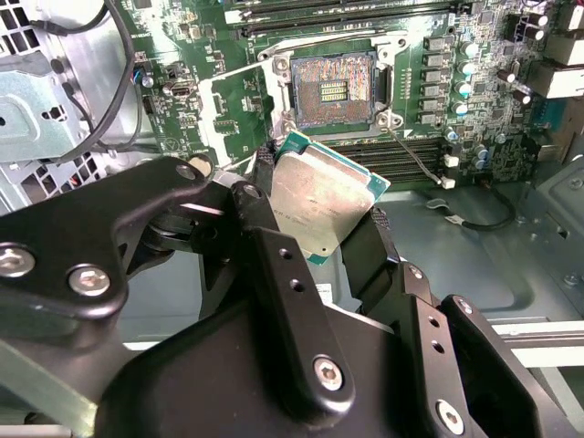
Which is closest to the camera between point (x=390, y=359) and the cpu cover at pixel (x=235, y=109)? point (x=390, y=359)
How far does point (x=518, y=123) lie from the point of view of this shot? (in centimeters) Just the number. 27.4
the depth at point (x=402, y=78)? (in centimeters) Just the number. 25.6
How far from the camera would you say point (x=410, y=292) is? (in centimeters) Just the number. 10.7
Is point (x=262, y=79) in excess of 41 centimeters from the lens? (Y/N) N.
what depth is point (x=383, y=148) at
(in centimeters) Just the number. 28.8
